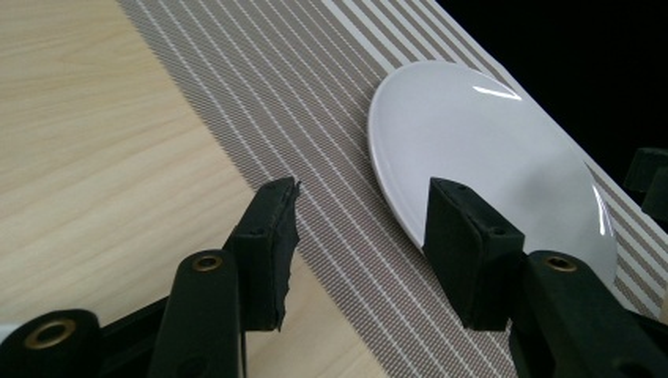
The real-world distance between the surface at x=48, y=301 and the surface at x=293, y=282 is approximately 3.8 in.
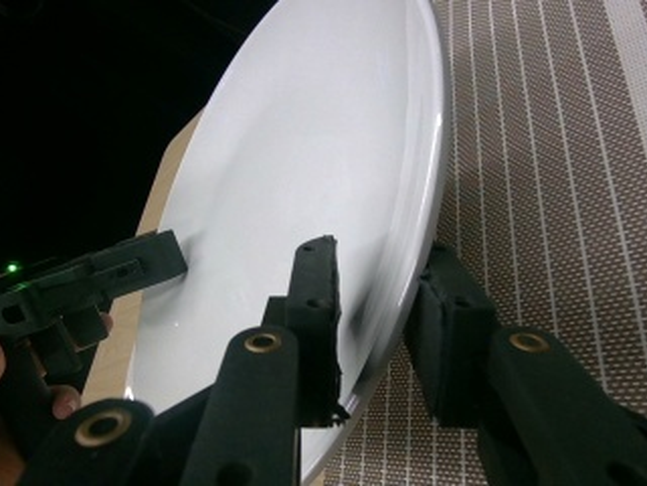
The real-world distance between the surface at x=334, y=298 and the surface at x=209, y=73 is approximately 84.5 in.
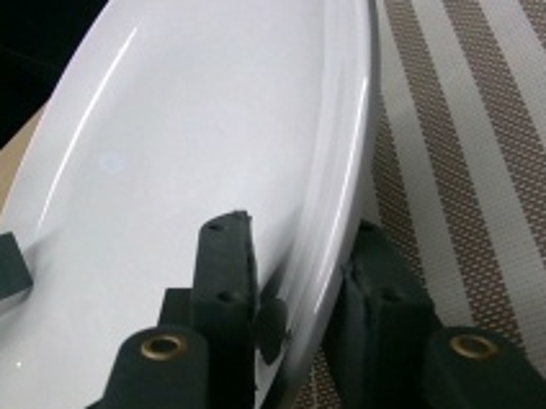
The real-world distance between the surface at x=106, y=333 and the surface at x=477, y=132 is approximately 5.6 in.
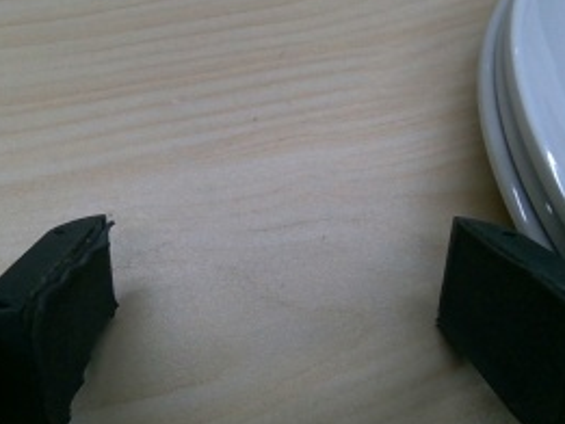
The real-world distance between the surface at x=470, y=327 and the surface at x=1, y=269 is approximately 4.0 in.
